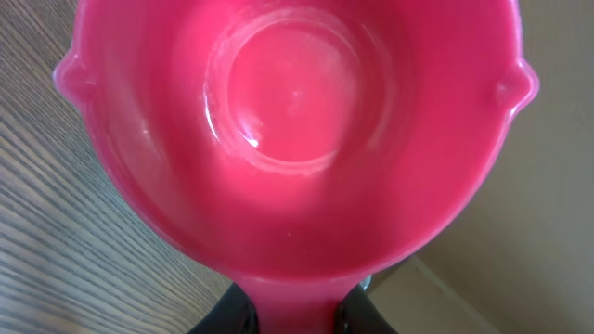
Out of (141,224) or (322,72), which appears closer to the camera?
(322,72)

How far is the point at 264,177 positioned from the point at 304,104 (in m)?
0.027

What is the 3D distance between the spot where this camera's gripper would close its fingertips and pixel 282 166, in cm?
3.5

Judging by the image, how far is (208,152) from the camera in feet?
0.313

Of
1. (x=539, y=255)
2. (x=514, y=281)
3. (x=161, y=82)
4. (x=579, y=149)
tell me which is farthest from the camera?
(x=514, y=281)

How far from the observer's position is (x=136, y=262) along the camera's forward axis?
0.278 metres

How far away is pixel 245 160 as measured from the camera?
100 mm

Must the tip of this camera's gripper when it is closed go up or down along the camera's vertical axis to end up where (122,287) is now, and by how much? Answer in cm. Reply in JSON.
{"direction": "down", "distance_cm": 8.0}

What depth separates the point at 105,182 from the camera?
0.710ft

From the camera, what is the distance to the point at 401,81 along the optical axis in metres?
0.091

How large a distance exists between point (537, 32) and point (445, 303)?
77.8 cm

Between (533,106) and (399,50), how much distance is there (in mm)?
474

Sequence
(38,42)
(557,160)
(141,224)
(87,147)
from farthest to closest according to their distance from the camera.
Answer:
(557,160) → (141,224) → (87,147) → (38,42)

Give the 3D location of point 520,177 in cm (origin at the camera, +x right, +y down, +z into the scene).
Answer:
(39.0, 1.7, 52.4)

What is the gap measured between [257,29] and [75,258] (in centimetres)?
24.6

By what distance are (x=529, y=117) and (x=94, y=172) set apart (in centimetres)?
55.6

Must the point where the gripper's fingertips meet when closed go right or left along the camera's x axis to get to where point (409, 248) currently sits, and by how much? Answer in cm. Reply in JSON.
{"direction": "right", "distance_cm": 2.7}

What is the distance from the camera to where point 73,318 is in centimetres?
27.0

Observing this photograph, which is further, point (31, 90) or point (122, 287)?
point (122, 287)

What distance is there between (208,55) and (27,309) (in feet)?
0.909

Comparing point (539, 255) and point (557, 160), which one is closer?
point (557, 160)

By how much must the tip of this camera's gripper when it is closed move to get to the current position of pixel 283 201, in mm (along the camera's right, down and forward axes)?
(-4, -23, 2)

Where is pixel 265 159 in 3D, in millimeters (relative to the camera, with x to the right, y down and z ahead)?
(-11, -3, 100)

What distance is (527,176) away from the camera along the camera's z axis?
20.13 inches

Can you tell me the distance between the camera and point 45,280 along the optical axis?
0.232 metres

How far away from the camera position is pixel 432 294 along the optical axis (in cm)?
90.7

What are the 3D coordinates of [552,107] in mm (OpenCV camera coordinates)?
(357, -85, 418)
